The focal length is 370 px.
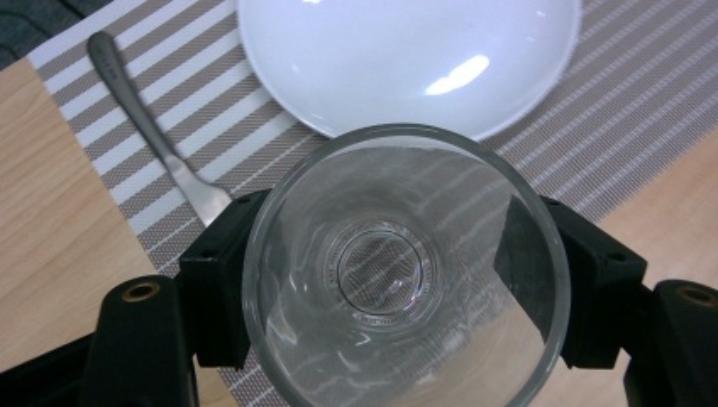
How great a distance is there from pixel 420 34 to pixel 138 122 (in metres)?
0.179

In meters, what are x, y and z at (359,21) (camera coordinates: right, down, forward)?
(0.000, -0.113, 0.227)

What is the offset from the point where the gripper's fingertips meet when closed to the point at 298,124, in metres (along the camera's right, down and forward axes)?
(-0.045, -0.054, 0.105)

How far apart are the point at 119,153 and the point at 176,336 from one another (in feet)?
0.676

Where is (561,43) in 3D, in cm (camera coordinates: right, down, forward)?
(11.4, -9.1, 20.6)

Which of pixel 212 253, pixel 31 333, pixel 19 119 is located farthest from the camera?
pixel 19 119

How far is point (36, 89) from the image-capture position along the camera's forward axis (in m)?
0.234

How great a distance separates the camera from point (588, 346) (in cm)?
7.5

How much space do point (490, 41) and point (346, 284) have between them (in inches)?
6.46

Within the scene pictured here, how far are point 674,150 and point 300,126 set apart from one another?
21.4cm

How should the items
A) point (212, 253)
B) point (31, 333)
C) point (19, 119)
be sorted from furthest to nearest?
point (19, 119), point (31, 333), point (212, 253)

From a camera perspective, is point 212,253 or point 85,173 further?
point 85,173

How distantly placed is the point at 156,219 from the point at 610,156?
262 mm

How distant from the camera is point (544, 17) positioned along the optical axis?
0.214 meters

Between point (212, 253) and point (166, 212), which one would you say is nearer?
point (212, 253)

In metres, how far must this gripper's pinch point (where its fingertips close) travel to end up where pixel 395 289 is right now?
0.074

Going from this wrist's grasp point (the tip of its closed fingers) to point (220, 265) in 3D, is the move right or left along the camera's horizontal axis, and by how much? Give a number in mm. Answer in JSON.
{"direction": "left", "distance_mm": 36}

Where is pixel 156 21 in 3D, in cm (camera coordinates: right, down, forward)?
(-13.3, -12.0, 23.9)

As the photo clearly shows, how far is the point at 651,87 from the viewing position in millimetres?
214

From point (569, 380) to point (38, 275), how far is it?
0.969ft

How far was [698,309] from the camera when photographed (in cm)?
6.2

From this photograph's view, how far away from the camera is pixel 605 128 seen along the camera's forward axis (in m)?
0.210

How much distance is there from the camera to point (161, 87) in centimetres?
22.8

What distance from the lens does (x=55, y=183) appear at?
219 millimetres

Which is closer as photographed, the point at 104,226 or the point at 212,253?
the point at 212,253

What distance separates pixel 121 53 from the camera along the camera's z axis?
0.235 metres

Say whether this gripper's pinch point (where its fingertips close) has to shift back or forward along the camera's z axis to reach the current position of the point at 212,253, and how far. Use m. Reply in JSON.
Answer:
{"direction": "back", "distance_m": 0.040}
